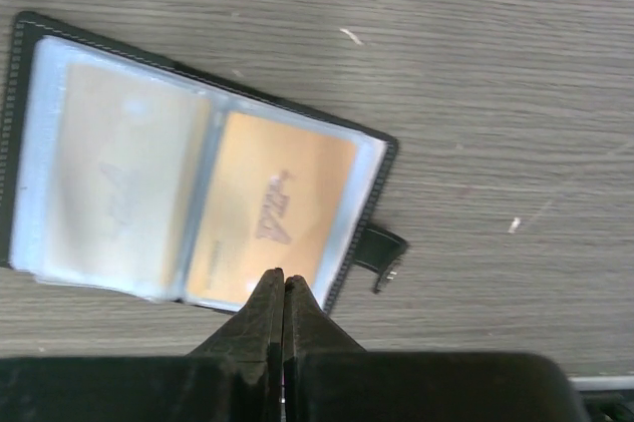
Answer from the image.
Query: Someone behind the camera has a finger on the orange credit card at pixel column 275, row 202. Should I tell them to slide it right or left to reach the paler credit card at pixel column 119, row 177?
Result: Left
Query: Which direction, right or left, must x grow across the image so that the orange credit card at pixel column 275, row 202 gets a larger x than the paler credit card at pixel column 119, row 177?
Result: Right
